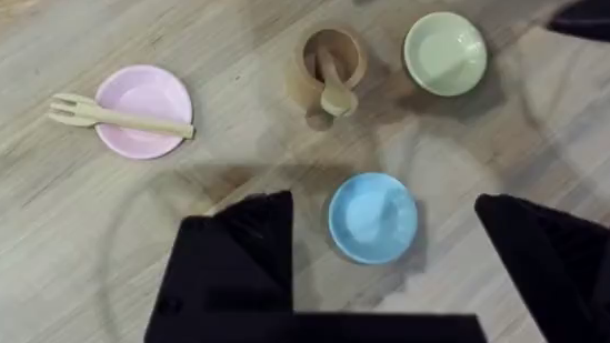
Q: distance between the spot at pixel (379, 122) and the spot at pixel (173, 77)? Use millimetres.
approx 185 millimetres
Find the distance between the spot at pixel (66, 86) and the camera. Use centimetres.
It's roughly 33.5 centimetres from the lens.
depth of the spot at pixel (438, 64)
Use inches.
Somewhere near 15.1 inches.
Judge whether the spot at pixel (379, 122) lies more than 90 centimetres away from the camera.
no
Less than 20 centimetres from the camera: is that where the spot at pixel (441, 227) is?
no
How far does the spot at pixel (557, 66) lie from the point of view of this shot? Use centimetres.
It's 40.6 centimetres away.
